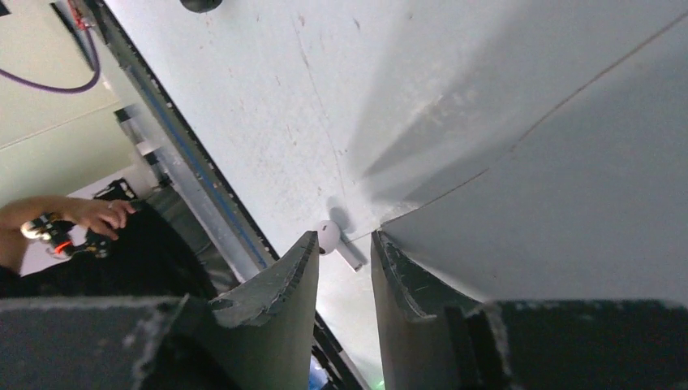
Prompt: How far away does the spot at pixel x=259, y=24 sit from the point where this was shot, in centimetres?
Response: It's roughly 13.2 centimetres from the lens.

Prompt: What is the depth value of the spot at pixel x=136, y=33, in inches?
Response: I'd estimate 12.1 inches.

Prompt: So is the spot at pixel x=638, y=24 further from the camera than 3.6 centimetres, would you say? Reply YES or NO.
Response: YES

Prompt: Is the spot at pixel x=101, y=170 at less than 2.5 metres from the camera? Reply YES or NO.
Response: YES

